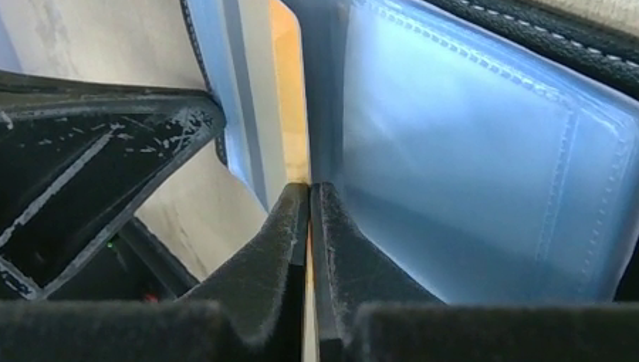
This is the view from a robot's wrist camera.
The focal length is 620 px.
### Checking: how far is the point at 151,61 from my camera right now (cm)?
Roughly 26.1 cm

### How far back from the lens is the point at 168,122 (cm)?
Roughly 19.6 cm

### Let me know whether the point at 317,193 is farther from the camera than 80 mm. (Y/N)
Y

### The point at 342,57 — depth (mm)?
Roughly 138 mm

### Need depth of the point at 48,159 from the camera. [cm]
Roughly 18.7 cm

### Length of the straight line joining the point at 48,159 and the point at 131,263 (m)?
Roughly 0.258 m

